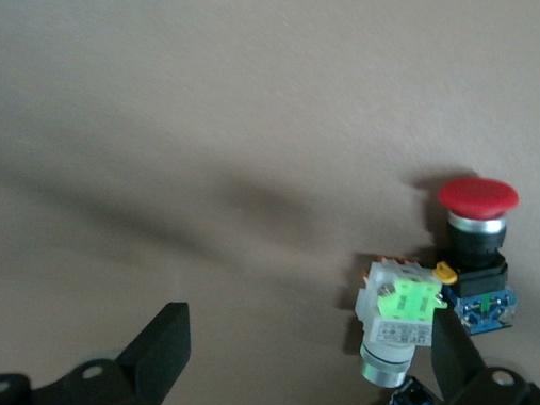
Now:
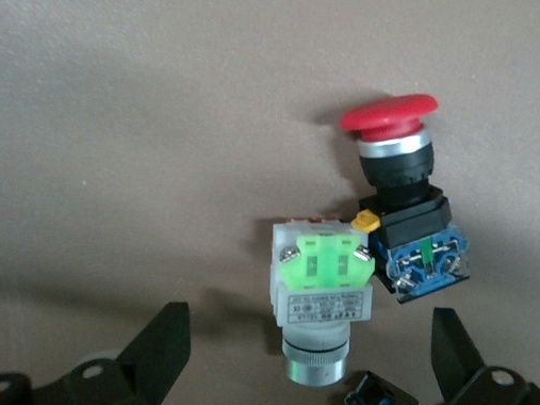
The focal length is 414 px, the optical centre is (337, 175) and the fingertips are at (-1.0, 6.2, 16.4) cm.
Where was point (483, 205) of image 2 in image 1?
[535, 273]
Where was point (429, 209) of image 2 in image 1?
[494, 273]
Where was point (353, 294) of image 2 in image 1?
[426, 327]
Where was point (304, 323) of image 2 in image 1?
[387, 342]
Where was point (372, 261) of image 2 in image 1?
[445, 305]
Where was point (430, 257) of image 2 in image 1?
[487, 307]
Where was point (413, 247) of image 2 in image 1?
[476, 299]
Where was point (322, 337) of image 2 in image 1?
[396, 353]
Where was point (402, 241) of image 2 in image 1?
[469, 293]
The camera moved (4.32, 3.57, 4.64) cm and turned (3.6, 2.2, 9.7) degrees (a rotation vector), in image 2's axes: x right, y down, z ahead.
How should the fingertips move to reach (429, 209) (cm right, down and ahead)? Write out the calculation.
Same point in image 1: (494, 273)
Lens distortion: small
With the camera's turn undone = (494, 273) rotated by (-3.6, -2.2, -9.7) degrees = (495, 272)
Shift in x = 495 − 429 = 66 px
Pixels from centre = 495 − 337 = 158 px
Depth = (focal length × move right − pixels from centre × move ahead) ÷ shift = (414 × 4.32 − 158 × 4.64) ÷ 66 = (1788.48 − 733.12) ÷ 66 = 1055.36 ÷ 66 = 16.0 cm
Right of the camera = (x − centre x) × depth ÷ focal length = (429 − 337) × 16.0 ÷ 414 = 3.6 cm
Down from the camera = (y − centre y) × depth ÷ focal length = (209 − 175) × 16.0 ÷ 414 = 1.3 cm
From the fingertips = (right, down, depth) − fingertips = (3.6, 1.3, 16.0) − (-1.0, 6.2, 16.4) = (4.6, -4.9, -0.4) cm
Between the fingers? no
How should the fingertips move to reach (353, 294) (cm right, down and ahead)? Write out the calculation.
Same point in image 1: (426, 327)
Lens distortion: small
With the camera's turn undone = (426, 327) rotated by (-3.6, -2.2, -9.7) degrees = (438, 339)
Shift in x = 438 − 353 = 85 px
Pixels from centre = 438 − 337 = 101 px
Depth = (focal length × move right − pixels from centre × move ahead) ÷ shift = (414 × 4.32 − 101 × 4.64) ÷ 85 = (1788.48 − 468.64) ÷ 85 = 1319.84 ÷ 85 = 15.5 cm
Right of the camera = (x − centre x) × depth ÷ focal length = (353 − 337) × 15.5 ÷ 414 = 0.6 cm
Down from the camera = (y − centre y) × depth ÷ focal length = (294 − 175) × 15.5 ÷ 414 = 4.5 cm
From the fingertips = (right, down, depth) − fingertips = (0.6, 4.5, 15.5) − (-1.0, 6.2, 16.4) = (1.6, -1.7, -0.9) cm
Between the fingers? maybe
